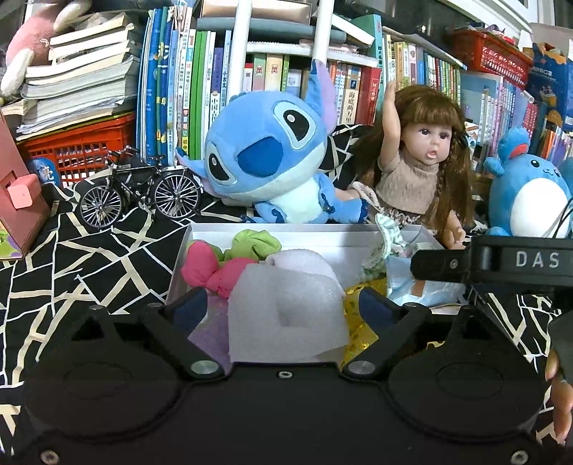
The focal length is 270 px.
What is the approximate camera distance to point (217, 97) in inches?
13.44

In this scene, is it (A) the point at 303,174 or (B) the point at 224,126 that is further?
(A) the point at 303,174

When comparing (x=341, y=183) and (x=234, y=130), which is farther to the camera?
(x=341, y=183)

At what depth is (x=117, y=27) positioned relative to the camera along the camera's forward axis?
23.5 cm

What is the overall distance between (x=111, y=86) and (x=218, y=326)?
1.027ft

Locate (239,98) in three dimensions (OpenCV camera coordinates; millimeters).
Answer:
(-49, -138, 265)

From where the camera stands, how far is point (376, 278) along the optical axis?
8.92 inches

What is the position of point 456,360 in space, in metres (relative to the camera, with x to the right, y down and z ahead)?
(0.046, 0.036, 0.053)

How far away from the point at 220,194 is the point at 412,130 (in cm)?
25.8

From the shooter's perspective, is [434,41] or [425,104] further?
[434,41]

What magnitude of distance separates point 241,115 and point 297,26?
18.5 cm

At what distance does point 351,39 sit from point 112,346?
1.419 feet

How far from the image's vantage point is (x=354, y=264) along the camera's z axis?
286 mm

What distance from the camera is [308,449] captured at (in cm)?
3.5

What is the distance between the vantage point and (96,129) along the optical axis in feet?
0.885

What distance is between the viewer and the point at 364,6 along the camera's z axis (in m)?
0.323

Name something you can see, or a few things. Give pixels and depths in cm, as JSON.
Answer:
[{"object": "foam sheet", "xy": [286, 315], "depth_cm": 14.1}, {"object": "white box", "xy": [250, 229], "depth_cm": 26.2}]

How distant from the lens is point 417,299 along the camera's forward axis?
183 millimetres
